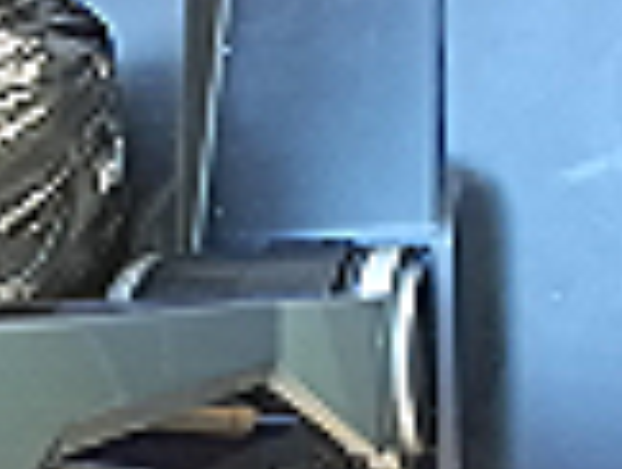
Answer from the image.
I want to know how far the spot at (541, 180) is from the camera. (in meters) Approximately 0.398m.
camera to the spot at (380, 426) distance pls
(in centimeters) 32.4cm or so.
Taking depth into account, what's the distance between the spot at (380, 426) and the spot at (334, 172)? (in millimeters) Estimated: 206mm.
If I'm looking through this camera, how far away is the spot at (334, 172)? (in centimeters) 48.0cm, roughly.
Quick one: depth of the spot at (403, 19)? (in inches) Close to 18.8in.
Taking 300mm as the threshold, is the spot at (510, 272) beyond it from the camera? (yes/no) Yes
